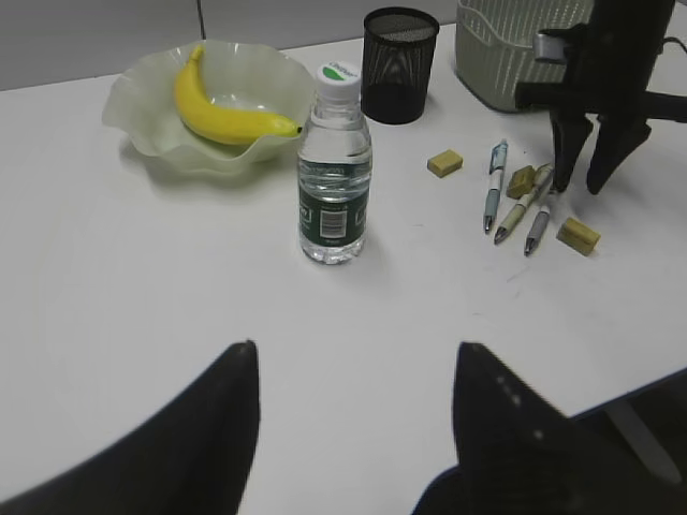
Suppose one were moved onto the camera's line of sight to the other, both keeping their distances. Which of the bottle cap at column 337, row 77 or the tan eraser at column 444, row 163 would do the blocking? The bottle cap.
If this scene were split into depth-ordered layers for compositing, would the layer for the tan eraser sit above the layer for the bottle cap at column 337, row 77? No.
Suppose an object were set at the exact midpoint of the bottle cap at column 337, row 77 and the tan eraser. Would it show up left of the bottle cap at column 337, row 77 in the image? No.
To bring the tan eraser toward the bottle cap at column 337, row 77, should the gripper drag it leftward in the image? Yes.
